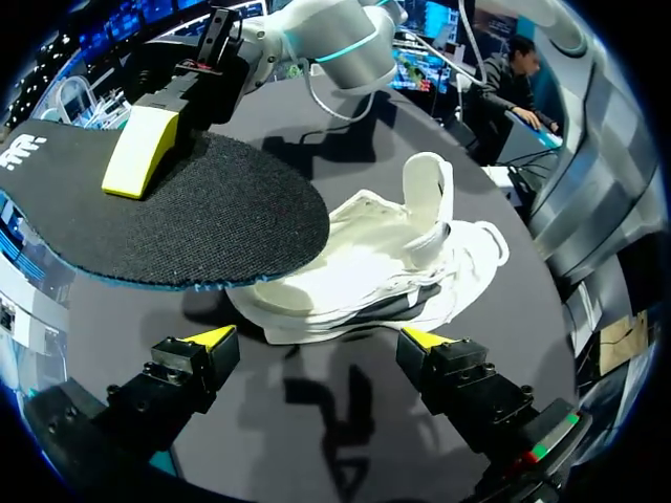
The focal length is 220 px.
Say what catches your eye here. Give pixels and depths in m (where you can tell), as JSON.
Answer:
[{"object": "shoe", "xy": [367, 263]}, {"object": "insole", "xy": [179, 210], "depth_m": 0.068}]

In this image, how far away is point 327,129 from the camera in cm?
42.8

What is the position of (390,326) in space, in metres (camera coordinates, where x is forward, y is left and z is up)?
(0.215, -0.064, -0.078)

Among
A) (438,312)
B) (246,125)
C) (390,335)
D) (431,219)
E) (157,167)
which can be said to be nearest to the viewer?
(157,167)

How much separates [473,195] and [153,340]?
54.5 cm

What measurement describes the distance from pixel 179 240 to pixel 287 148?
0.39 m

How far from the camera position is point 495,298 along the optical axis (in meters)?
0.23

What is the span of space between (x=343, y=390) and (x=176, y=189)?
21.8 centimetres

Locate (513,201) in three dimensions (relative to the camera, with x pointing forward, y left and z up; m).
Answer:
(0.603, -0.692, 0.185)

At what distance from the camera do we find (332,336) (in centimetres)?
21.3

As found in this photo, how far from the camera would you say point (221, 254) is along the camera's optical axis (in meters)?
0.07

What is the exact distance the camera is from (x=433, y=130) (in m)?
0.43

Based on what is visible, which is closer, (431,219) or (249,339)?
(431,219)

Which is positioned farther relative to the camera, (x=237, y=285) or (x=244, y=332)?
(x=244, y=332)

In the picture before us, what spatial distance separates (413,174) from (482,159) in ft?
4.80

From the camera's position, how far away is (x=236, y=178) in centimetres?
8.8

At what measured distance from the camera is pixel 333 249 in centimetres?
19.5

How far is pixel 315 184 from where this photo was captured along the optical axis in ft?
1.10
